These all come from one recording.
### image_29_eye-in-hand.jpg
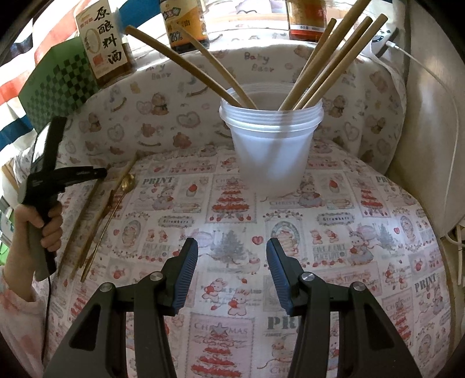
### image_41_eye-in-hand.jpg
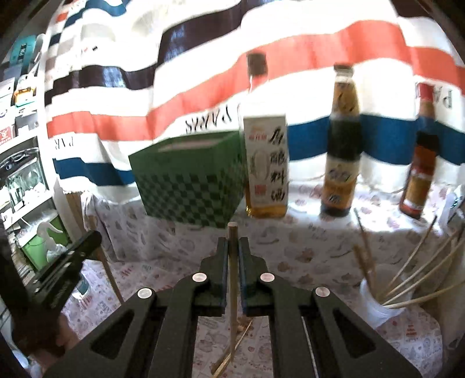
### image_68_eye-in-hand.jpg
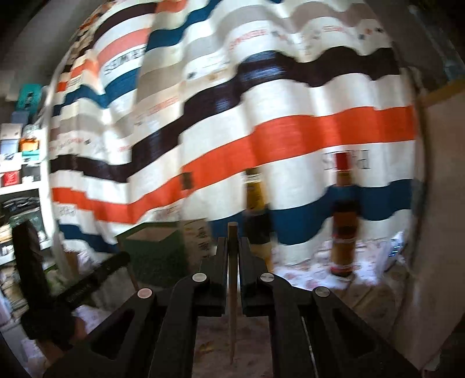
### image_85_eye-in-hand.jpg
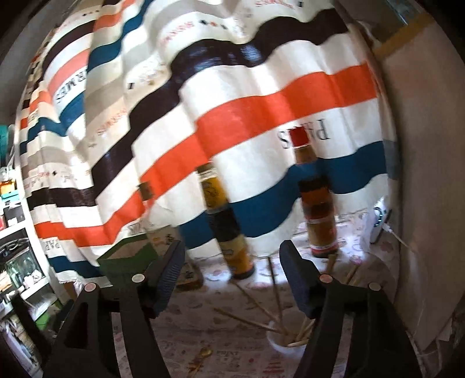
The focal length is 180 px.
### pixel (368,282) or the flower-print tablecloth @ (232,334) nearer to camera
pixel (368,282)

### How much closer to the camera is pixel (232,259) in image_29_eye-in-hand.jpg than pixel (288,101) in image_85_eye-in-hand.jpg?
12.4 cm

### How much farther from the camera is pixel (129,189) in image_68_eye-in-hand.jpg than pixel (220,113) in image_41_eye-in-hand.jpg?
11.8 cm

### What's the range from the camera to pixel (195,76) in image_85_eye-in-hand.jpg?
22.4 cm

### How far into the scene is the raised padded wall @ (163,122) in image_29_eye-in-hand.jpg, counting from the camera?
24.1 cm

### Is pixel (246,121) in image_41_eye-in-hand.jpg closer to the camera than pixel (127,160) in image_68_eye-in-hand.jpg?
yes

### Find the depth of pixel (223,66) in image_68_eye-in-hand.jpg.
30.6 cm

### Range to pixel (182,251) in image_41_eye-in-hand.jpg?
37.1 cm

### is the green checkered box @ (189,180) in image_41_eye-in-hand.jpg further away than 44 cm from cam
no

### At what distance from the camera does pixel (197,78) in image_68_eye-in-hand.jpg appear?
31.9 cm

